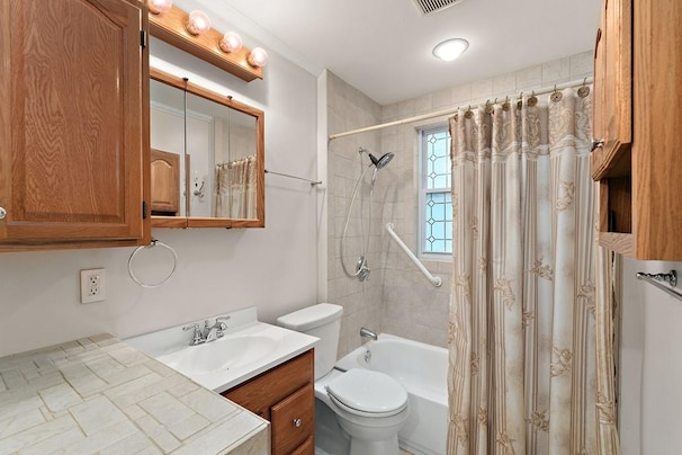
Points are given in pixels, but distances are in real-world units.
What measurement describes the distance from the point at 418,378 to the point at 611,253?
1.68 m

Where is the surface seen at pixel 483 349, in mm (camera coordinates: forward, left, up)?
(1650, -768, -658)

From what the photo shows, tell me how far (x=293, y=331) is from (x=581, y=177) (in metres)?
1.58

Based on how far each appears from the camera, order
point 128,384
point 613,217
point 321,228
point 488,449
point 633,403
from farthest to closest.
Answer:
point 321,228 > point 488,449 > point 633,403 > point 613,217 > point 128,384

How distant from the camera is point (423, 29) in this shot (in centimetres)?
176

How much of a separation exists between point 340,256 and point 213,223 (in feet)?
3.49

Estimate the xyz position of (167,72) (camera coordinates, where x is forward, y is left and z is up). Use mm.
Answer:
(1394, 777, 692)

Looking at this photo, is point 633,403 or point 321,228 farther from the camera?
point 321,228

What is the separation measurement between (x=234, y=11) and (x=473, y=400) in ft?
8.01

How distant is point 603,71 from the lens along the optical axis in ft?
2.81

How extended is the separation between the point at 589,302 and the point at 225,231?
70.5 inches

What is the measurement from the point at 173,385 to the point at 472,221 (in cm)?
156

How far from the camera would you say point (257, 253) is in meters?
1.77

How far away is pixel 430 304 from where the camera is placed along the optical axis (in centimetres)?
256

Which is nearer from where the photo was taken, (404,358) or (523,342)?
(523,342)

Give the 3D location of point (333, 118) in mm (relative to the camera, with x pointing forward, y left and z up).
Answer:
(2233, 51, 782)

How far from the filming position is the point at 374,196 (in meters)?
2.73

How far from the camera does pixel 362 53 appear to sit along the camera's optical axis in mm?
2008

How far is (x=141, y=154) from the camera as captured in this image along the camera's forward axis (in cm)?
98

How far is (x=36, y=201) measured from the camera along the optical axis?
30.6 inches

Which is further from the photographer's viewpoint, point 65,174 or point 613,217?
point 613,217

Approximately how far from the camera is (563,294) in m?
1.42

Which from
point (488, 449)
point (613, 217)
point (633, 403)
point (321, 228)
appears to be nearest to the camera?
point (613, 217)
